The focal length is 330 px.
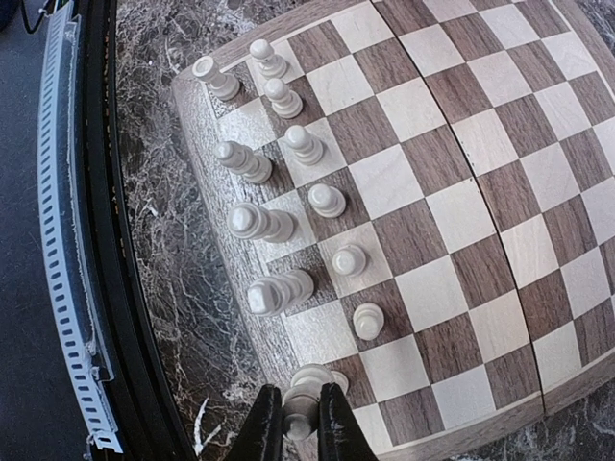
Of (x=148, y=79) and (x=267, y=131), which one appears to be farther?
(x=148, y=79)

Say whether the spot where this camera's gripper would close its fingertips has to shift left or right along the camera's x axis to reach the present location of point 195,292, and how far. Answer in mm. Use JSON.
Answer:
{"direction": "left", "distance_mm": 70}

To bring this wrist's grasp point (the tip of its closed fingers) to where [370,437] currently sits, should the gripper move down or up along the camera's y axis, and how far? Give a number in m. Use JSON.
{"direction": "down", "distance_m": 0.062}

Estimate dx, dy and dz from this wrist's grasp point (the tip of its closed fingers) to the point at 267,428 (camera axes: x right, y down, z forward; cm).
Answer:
(-0.8, -0.6, -2.6)

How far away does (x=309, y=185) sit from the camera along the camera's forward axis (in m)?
0.171

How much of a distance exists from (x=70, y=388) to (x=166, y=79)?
11.77 inches

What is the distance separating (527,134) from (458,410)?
0.151 m

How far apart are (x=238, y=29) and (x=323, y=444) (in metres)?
0.261

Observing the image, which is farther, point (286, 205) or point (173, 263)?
point (173, 263)

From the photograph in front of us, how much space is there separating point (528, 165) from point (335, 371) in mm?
149

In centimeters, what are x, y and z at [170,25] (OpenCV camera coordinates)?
(-11.3, -18.2, 23.7)

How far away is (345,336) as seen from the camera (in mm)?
162

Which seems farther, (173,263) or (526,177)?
(173,263)

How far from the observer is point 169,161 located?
0.738 feet

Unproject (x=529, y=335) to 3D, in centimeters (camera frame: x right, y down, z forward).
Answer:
(12.0, 5.4, 13.6)

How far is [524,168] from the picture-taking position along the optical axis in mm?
142

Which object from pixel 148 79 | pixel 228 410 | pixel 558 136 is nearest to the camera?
pixel 558 136

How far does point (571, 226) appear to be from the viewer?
0.133 metres

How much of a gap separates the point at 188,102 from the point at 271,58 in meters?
0.065

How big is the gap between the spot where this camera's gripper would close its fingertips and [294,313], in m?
0.077

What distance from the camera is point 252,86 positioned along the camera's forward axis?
18.4 centimetres

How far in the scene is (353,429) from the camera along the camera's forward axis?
2.60 inches

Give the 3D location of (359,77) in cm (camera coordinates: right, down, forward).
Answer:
(3.4, -8.5, 16.7)

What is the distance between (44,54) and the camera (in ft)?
0.955

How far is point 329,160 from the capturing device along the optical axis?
16.9 cm

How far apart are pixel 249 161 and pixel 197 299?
0.108 meters

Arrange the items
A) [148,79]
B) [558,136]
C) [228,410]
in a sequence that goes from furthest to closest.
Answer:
1. [148,79]
2. [228,410]
3. [558,136]
